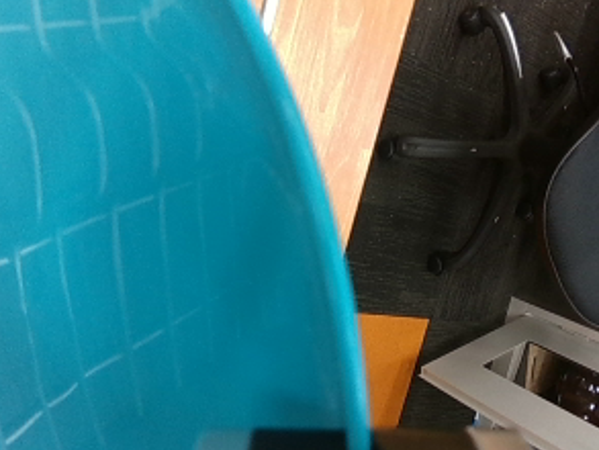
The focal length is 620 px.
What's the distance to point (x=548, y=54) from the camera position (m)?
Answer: around 1.657 metres
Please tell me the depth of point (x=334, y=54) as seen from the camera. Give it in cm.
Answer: around 36.8 centimetres
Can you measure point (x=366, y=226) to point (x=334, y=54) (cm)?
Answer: around 107.9 centimetres
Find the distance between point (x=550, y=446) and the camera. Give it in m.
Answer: around 1.311 metres
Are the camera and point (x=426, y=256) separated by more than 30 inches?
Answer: yes
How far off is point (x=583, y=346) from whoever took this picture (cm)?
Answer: around 169.9 centimetres
